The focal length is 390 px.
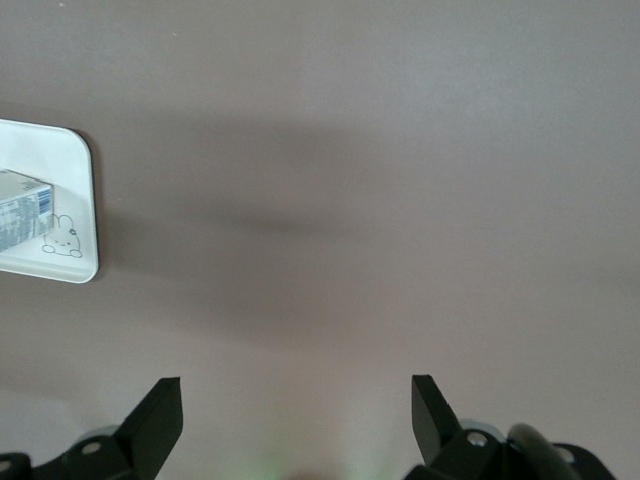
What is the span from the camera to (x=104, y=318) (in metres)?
0.597

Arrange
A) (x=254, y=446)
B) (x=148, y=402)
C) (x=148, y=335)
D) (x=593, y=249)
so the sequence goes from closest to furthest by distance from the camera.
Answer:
1. (x=148, y=402)
2. (x=593, y=249)
3. (x=148, y=335)
4. (x=254, y=446)

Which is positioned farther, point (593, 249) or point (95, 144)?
point (95, 144)

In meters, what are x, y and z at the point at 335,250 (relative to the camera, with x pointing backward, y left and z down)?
(-0.510, -0.020, 0.014)

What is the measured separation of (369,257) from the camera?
507 millimetres

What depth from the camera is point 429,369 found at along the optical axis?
550 millimetres

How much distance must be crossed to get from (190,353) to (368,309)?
28.3 cm

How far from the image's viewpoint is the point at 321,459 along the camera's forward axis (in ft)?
2.078

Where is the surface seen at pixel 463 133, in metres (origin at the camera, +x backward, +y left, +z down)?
(-0.442, -0.163, -0.121)

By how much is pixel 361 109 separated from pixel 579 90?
0.233 m

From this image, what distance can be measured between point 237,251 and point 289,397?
247 millimetres

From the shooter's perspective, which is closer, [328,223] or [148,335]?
[328,223]

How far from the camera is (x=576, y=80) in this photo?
41.0 cm

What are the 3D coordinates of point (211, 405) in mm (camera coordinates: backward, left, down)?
(-626, 176, 267)

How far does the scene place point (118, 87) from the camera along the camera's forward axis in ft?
1.568

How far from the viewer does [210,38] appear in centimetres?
44.6

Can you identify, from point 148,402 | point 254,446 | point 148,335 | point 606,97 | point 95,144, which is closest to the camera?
point 148,402

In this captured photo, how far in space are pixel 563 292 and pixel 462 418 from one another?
0.236m

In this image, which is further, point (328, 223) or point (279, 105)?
point (328, 223)

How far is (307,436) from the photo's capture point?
620 millimetres

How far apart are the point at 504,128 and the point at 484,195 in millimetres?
78

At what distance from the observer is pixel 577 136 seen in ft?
1.401

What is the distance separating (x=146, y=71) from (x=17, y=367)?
54.9 centimetres
